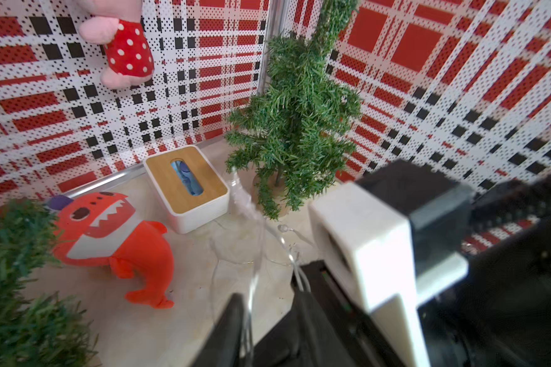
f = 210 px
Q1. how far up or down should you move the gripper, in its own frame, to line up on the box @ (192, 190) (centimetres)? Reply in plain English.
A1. In the gripper's own frame, the vertical correction needed to align with the box @ (192, 190) is 12 centimetres down.

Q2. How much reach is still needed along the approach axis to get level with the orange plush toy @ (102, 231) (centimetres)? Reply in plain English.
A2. Only counting the approach direction, the orange plush toy @ (102, 231) is forward of the fingertip plane by 19 centimetres.

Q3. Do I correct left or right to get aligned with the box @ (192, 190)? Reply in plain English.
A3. To grasp the box @ (192, 190), the jaws have to slide left.

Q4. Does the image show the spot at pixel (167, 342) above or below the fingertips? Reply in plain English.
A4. In the image, the spot at pixel (167, 342) is below the fingertips.

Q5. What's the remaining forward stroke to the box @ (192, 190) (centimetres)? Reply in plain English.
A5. Counting only the direction the gripper points, the box @ (192, 190) is ahead of the jaw tips by 32 centimetres.

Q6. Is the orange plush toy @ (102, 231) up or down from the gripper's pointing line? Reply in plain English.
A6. In the tool frame, pointing straight at the orange plush toy @ (102, 231) requires the gripper to move down.

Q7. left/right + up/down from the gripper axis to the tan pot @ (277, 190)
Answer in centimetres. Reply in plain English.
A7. The sideways and vertical offset from the gripper's axis to the tan pot @ (277, 190) is 2 centimetres to the right and 12 centimetres down.

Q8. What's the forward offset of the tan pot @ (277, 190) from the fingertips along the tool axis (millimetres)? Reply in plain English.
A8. In the gripper's forward direction, the gap from the tips to the tan pot @ (277, 190) measures 329 millimetres.

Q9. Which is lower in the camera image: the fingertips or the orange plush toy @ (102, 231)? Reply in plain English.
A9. In the camera image, the fingertips appear lower than the orange plush toy @ (102, 231).

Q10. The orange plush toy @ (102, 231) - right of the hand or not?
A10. nope

